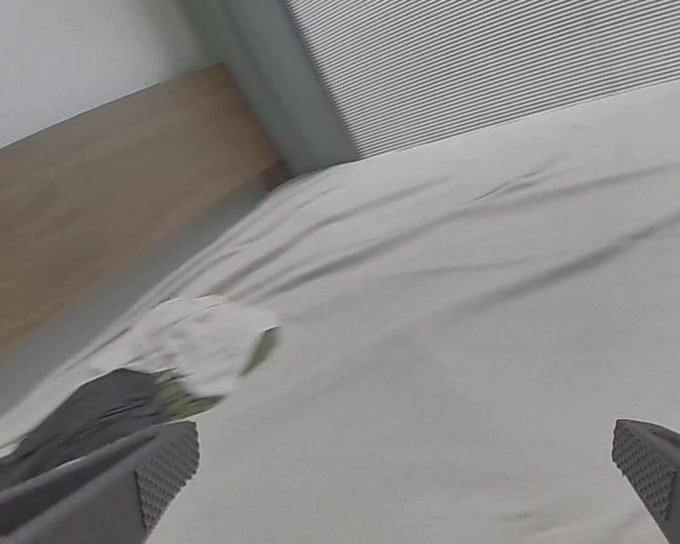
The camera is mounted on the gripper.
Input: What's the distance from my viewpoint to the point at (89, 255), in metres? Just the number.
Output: 1.056
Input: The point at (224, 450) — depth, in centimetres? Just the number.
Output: 47.3
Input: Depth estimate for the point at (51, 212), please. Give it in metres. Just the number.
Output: 0.997
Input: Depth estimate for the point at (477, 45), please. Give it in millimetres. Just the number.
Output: 1087
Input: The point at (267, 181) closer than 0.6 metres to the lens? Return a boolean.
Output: false
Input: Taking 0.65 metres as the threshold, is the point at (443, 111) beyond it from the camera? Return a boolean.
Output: true
